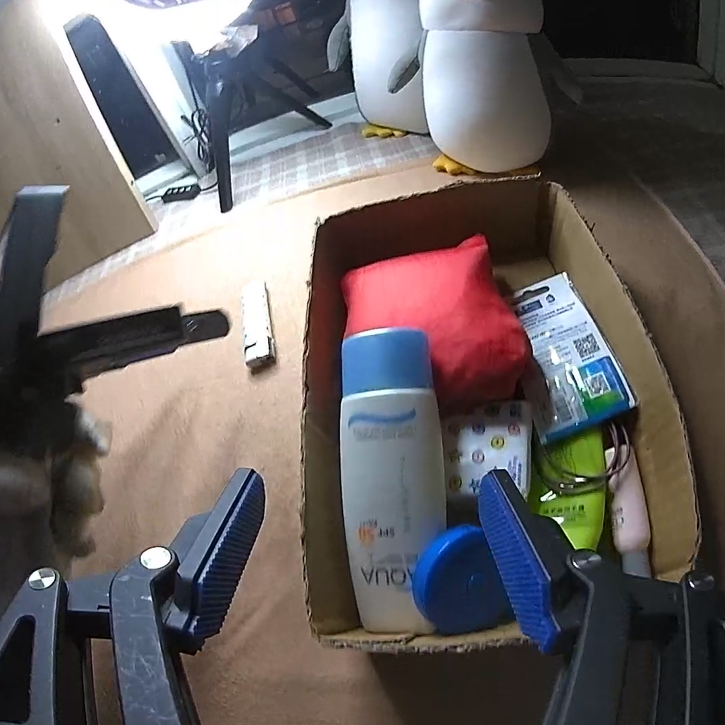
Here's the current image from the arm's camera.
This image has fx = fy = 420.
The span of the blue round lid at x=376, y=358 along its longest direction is 4 cm.
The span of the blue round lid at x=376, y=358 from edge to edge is 3 cm.
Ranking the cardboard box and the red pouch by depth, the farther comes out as the cardboard box.
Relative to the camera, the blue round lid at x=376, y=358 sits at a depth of 19 cm.
